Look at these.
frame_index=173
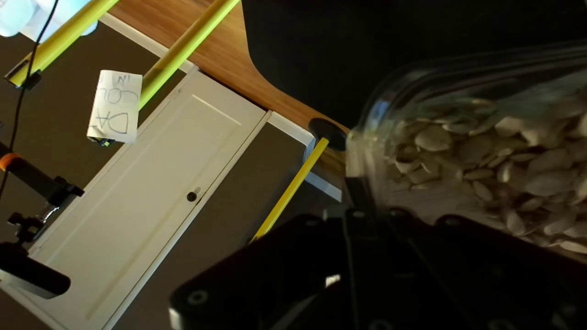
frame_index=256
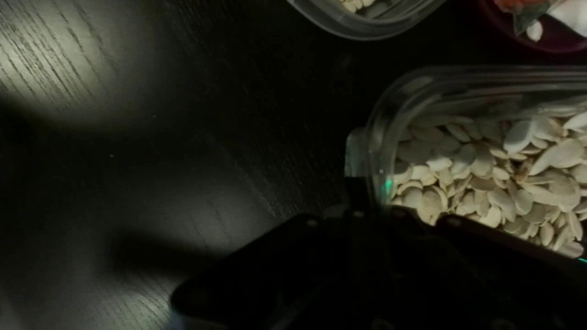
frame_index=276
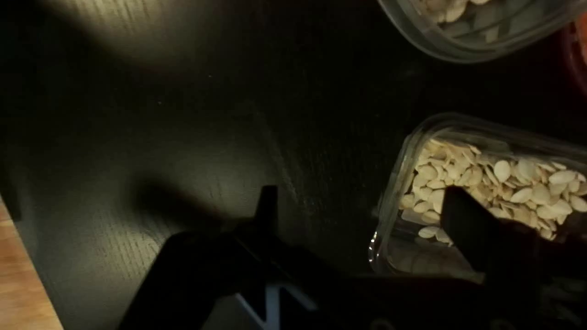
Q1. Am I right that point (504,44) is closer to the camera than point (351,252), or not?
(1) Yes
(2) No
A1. (1)

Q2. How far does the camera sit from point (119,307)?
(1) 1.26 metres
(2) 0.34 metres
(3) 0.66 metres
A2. (2)

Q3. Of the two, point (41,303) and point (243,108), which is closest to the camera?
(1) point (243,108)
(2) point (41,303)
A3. (1)

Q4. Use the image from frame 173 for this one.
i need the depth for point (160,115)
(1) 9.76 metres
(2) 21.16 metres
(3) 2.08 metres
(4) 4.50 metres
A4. (4)

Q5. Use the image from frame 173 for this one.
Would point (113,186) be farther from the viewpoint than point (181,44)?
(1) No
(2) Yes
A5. (2)

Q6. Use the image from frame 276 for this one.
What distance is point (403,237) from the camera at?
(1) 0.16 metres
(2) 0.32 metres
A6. (2)

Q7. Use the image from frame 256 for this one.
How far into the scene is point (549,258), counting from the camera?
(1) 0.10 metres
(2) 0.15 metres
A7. (1)

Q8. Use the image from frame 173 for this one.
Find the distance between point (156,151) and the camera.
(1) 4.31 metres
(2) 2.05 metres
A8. (1)

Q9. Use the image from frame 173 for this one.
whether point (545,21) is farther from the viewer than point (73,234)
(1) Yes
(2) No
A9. (2)

